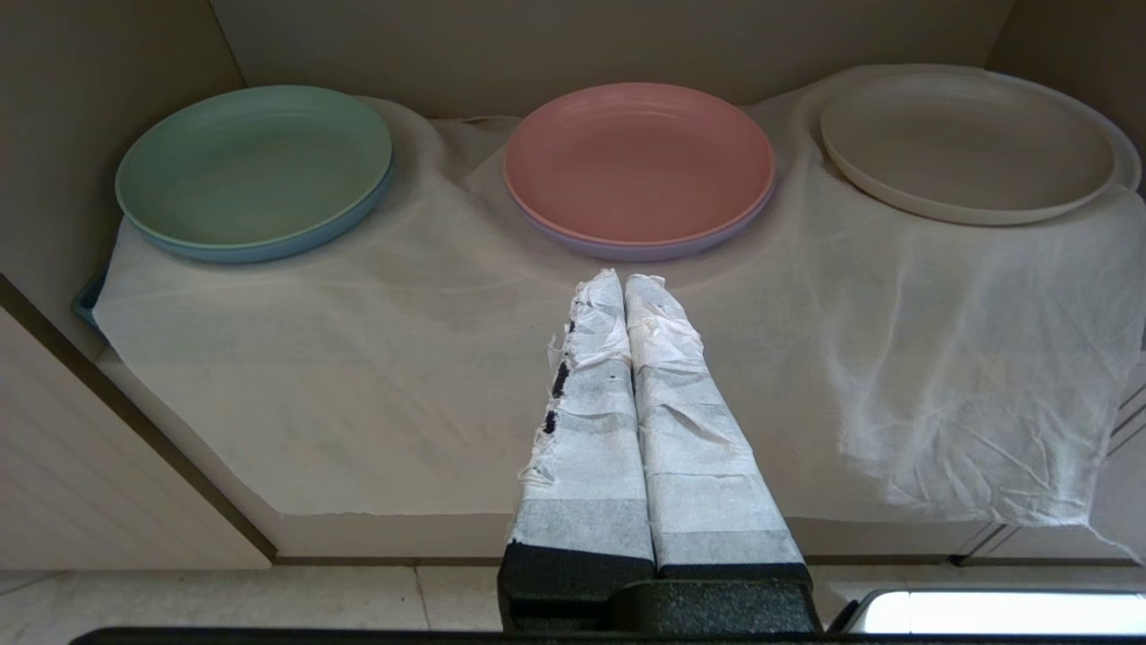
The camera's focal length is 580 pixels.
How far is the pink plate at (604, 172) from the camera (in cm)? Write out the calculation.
Real span ~ 19.7 cm
Opposite edges: (503, 172), (774, 172)
Span in the image = 774 - 503 = 271 px
Distance = focal length * real span / span in the image = 580 * 19.7 / 271 = 42.2 cm
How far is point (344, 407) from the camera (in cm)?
45.1
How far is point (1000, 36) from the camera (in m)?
0.595
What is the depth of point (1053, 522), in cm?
51.0
